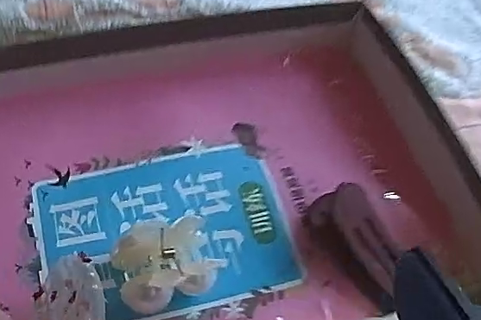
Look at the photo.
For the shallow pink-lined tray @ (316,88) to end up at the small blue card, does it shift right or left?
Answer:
Left.
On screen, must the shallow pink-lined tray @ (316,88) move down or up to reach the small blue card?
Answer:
Down.
